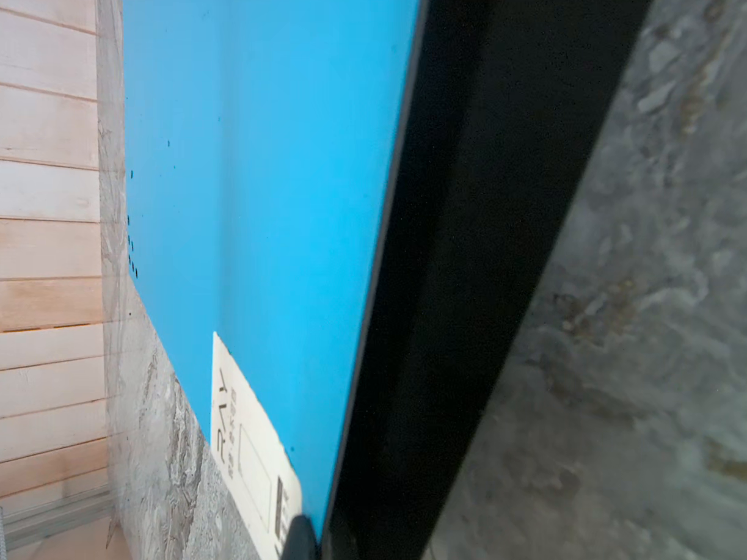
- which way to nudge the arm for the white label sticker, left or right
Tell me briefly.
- It's left for the white label sticker.
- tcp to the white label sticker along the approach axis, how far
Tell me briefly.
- Approx. 0.029 m.
